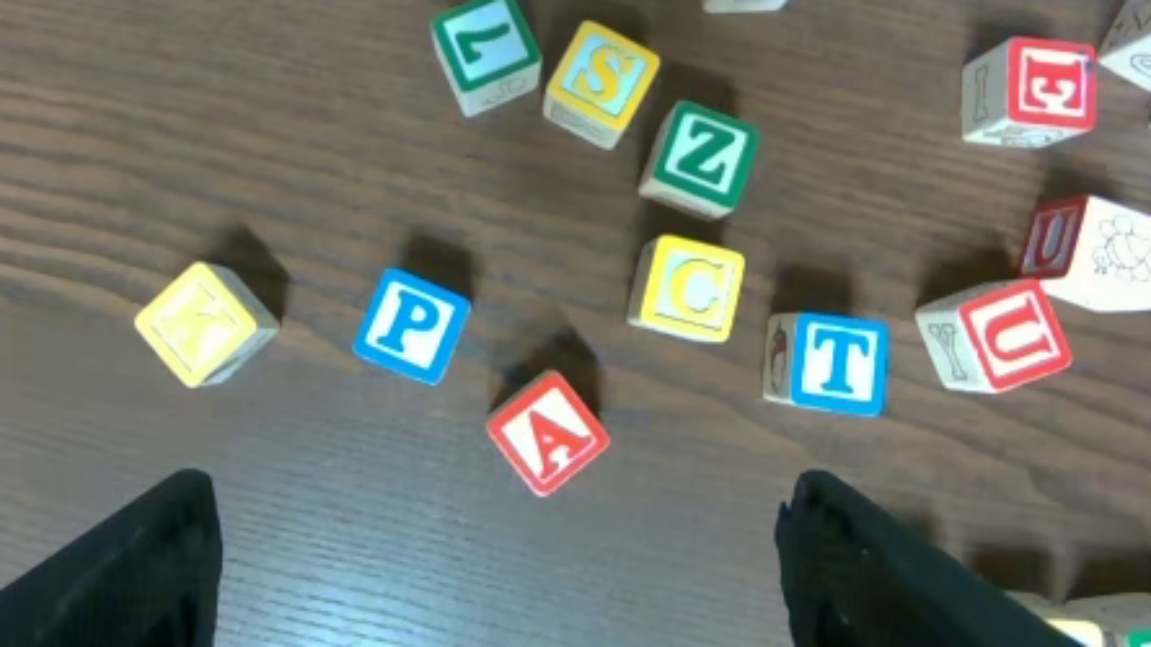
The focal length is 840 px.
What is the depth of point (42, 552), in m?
0.29
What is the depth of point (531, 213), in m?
0.31
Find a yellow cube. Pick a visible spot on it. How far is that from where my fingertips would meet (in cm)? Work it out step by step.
Where the fingertips would meet: pixel (484, 521), depth ≈ 9.5 cm
Yellow cube: pixel (689, 273), depth ≈ 27.6 cm
Forward = object depth − fingertip depth = 27.6 − 9.5 = 18.1 cm
Right of the fingertips ≈ 6.5 cm
Down from the fingertips ≈ -1.8 cm
Straight-line distance = √(forward² + right² + down²) = √(18.1² + 6.5² + (-1.8)²) = 19.3 cm
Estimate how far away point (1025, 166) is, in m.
0.31
